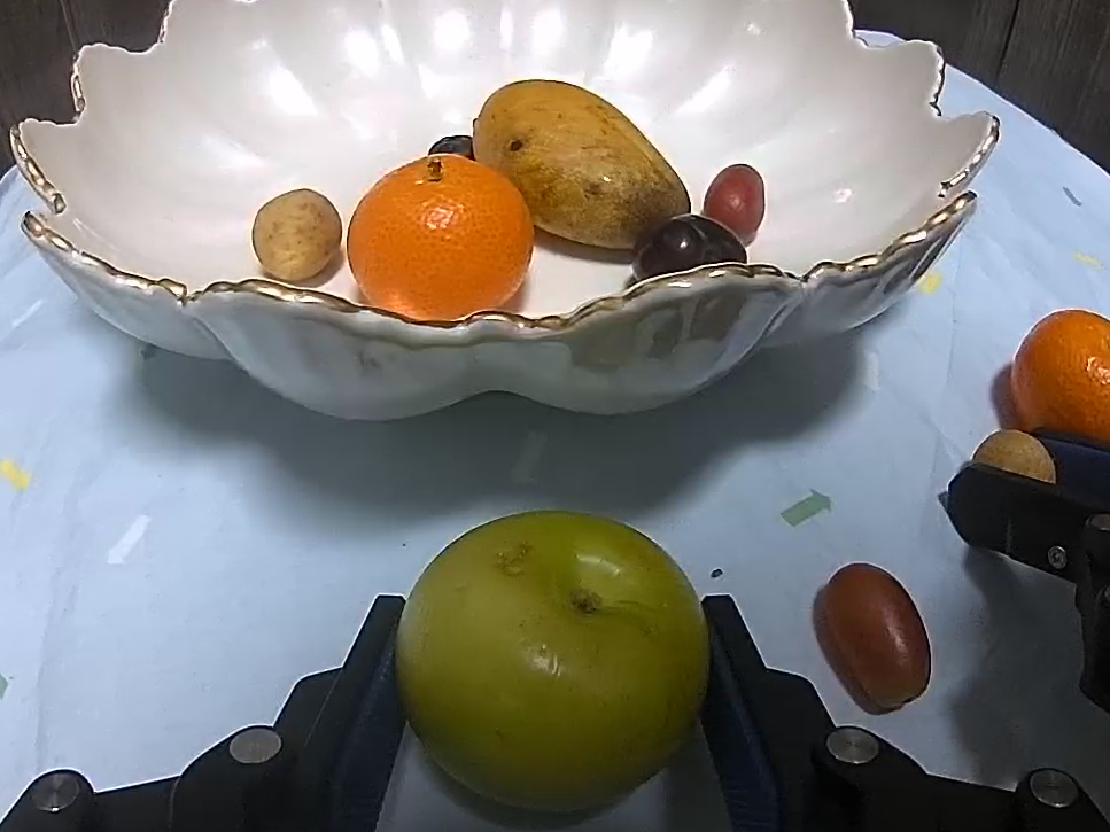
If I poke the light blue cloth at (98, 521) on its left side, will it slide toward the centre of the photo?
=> Yes.
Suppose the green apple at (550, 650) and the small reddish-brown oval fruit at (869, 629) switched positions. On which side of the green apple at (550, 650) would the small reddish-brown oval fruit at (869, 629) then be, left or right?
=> Left.
